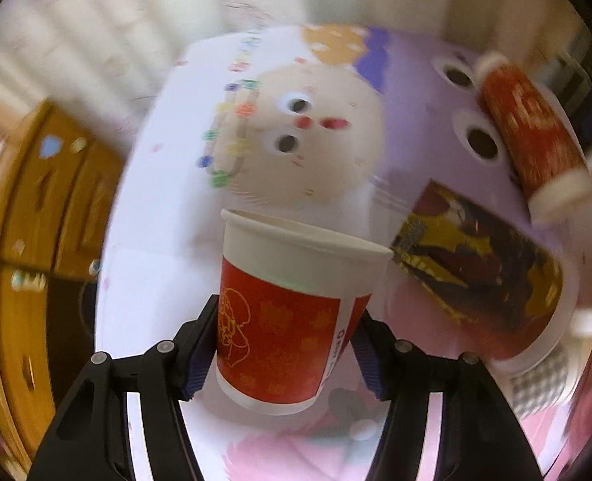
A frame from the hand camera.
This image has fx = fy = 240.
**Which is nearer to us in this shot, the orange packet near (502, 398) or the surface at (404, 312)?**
not found

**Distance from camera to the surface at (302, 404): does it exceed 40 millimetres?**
yes

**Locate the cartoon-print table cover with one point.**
(166, 234)

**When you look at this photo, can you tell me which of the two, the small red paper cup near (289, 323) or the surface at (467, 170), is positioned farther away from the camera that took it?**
surface at (467, 170)

